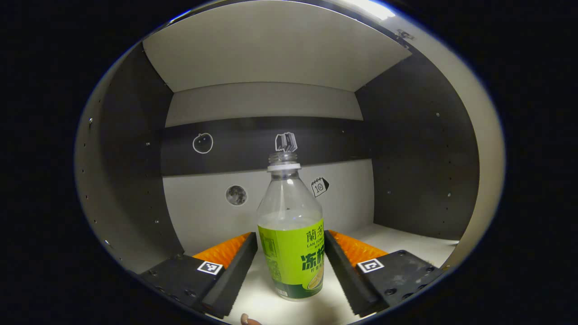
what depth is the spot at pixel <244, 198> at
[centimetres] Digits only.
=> 25.0
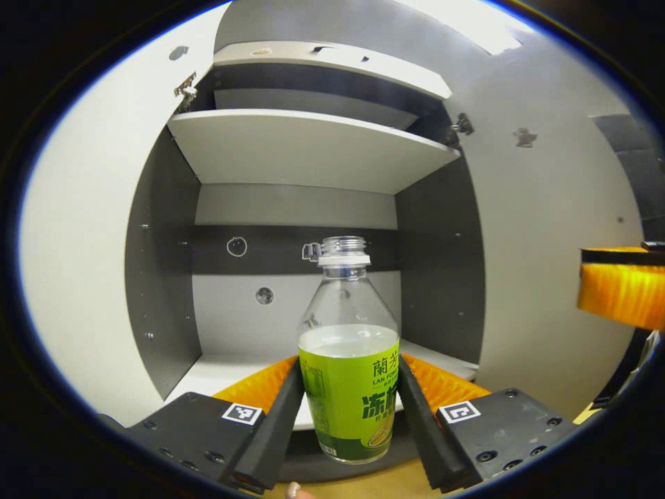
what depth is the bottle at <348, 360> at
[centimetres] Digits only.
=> 10.0
